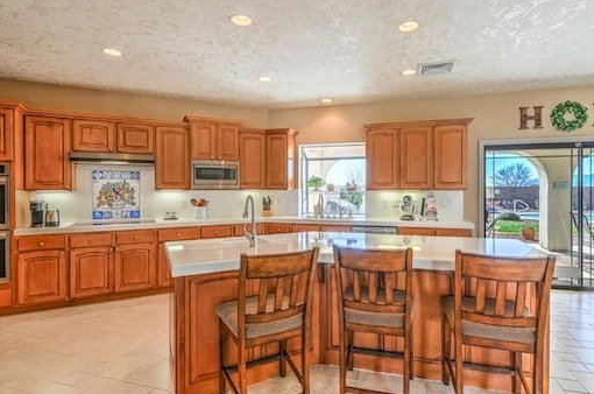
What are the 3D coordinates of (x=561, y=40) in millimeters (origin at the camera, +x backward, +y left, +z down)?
(-3180, -2543, -1503)

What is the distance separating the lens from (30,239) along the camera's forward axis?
4.33 meters

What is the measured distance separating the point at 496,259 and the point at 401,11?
203 cm

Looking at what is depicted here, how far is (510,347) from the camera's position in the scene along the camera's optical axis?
1.90 meters

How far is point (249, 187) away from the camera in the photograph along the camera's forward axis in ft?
19.5

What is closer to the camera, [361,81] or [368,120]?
[361,81]

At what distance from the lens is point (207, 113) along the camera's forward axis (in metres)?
5.94

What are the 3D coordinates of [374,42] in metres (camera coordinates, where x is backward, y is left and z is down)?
(-3.34, -0.76, -1.51)

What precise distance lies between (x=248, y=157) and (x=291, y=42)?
2765 millimetres

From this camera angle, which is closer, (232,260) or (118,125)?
(232,260)

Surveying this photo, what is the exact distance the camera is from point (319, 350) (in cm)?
287

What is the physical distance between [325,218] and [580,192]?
12.4 ft

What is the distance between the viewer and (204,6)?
2.74 m

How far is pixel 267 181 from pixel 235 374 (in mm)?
3807

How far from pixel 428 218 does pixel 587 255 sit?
2.33 metres

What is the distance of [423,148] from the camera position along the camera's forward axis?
17.2 feet

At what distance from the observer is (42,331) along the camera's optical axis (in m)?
3.78

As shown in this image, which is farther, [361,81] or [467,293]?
[361,81]

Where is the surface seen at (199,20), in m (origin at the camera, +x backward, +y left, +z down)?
(-2.97, 0.82, -1.49)

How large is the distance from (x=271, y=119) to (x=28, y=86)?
3483mm

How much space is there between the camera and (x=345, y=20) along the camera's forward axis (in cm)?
290

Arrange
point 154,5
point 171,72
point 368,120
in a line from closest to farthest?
1. point 154,5
2. point 171,72
3. point 368,120

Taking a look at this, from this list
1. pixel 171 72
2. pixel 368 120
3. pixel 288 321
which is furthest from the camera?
pixel 368 120
